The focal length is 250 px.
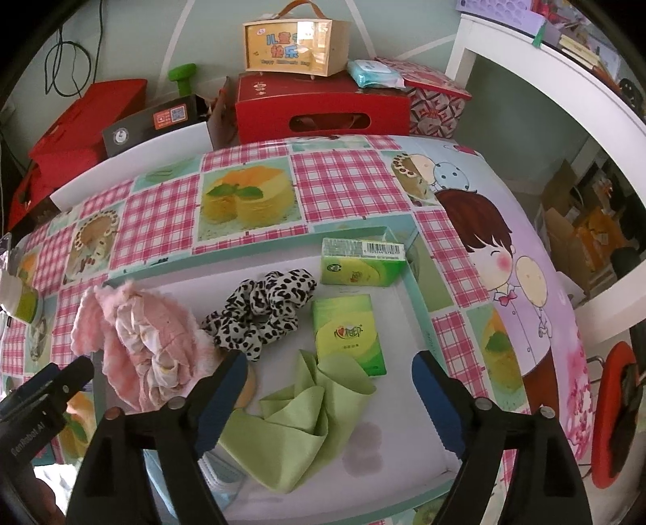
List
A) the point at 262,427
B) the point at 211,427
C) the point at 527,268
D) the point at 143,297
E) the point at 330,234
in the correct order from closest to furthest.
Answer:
the point at 211,427, the point at 143,297, the point at 262,427, the point at 330,234, the point at 527,268

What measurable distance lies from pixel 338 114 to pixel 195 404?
46.8cm

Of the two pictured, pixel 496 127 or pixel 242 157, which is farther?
pixel 496 127

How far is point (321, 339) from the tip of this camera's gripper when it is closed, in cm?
4.4

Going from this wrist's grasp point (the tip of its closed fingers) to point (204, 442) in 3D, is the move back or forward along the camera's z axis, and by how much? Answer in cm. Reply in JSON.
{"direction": "back", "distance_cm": 6.9}

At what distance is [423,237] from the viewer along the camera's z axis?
0.827ft

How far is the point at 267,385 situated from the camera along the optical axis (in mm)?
175

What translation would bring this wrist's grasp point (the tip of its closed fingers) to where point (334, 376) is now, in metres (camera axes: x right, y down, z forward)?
(0.004, 0.024, 0.028)

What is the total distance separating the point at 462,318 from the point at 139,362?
0.276 metres

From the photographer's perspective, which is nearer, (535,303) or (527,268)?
(535,303)

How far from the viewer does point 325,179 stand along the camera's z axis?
0.921 feet

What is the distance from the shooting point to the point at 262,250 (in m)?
0.207

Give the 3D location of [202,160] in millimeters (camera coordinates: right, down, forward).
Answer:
(-177, -176, 288)

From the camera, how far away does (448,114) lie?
0.444m

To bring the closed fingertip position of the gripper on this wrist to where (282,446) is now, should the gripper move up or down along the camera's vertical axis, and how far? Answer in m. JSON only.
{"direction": "down", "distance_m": 0.073}

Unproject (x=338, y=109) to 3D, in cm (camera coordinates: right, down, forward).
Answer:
(2.0, -31.4, 36.3)

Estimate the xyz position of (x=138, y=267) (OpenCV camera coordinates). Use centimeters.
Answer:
(-20.6, -1.9, 21.4)

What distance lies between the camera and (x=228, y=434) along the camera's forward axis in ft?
0.454

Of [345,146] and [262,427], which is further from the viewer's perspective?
[345,146]

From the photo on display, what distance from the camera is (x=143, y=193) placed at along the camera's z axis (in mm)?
260

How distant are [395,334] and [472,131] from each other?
2.973ft

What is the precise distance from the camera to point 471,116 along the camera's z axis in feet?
2.012

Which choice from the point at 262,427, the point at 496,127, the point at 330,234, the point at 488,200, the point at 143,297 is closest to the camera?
the point at 143,297

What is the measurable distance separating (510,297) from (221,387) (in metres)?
0.277

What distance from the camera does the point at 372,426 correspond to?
167 millimetres

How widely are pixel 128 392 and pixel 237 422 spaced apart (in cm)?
9.2

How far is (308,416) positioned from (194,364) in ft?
0.259
